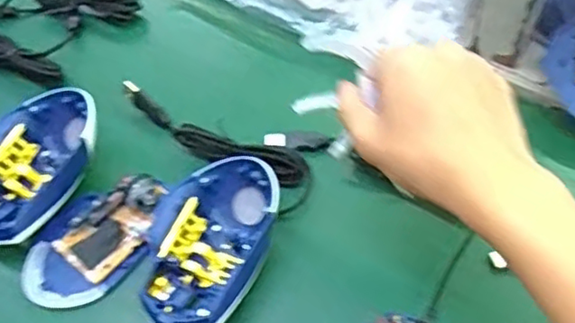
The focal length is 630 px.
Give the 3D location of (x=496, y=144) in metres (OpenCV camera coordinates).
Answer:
(0.103, -0.008, 0.306)

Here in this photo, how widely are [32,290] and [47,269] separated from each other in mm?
17

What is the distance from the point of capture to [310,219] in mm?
462

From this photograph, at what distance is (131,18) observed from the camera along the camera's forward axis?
573mm

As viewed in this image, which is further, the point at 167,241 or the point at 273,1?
the point at 273,1

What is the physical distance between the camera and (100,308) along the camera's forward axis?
1.373 feet

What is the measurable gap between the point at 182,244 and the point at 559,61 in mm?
300

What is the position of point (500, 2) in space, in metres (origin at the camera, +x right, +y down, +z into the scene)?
(0.155, -0.116, 0.453)

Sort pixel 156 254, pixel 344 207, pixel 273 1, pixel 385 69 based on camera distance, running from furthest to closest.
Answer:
pixel 273 1 > pixel 344 207 > pixel 156 254 > pixel 385 69

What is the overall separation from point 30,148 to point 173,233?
146mm

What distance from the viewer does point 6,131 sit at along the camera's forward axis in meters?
0.466

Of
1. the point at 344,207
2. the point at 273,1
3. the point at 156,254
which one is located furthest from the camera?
the point at 273,1

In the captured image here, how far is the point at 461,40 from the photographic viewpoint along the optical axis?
499mm

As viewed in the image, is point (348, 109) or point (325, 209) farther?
point (325, 209)

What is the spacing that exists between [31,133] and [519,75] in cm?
37.7

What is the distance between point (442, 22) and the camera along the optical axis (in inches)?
19.27

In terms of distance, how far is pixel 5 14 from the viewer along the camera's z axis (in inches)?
22.91

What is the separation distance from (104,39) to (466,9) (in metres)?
0.311

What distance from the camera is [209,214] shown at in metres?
0.433

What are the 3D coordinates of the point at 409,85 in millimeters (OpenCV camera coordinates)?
(65, -41, 333)

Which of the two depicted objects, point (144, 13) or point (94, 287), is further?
point (144, 13)

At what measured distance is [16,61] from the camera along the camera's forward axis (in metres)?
0.535

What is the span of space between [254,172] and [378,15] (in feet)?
0.594
